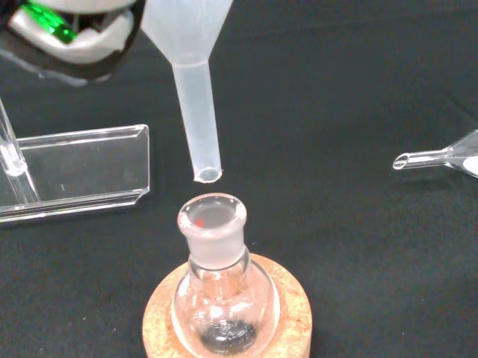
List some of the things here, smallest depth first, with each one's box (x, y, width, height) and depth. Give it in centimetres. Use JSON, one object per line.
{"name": "clear glass flask", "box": [172, 193, 108, 165], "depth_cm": 19.5}
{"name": "clear glass funnel", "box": [393, 131, 85, 47], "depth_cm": 33.3}

